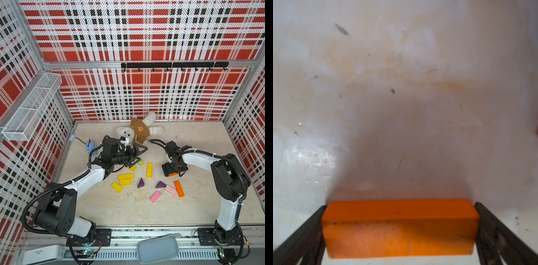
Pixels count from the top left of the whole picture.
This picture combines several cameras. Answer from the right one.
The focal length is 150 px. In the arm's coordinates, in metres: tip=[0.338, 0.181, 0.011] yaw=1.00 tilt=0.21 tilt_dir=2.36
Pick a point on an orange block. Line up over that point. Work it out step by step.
Orange block: at (398, 228)
Where the gripper would land: (395, 216)
Error right in the image ≈ 0.001 m
Error up in the image ≈ 0.004 m
Image right, in the arm's axes = (cos(yaw), sin(yaw)) = (cos(1.00), sin(1.00)) = (0.540, 0.841)
Image up, in the arm's axes = (-sin(yaw), cos(yaw)) = (-0.841, 0.540)
Move = error right × image right + error up × image up = 0.001 × (0.540, 0.841) + 0.004 × (-0.841, 0.540) = (-0.003, 0.003) m
New position = tip + move = (0.338, 0.181) + (-0.003, 0.003) = (0.335, 0.184) m
Distance to move = √((-0.003)² + 0.003²) = 0.004 m
Already lined up (within 0.02 m)? 0.004 < 0.02, so yes
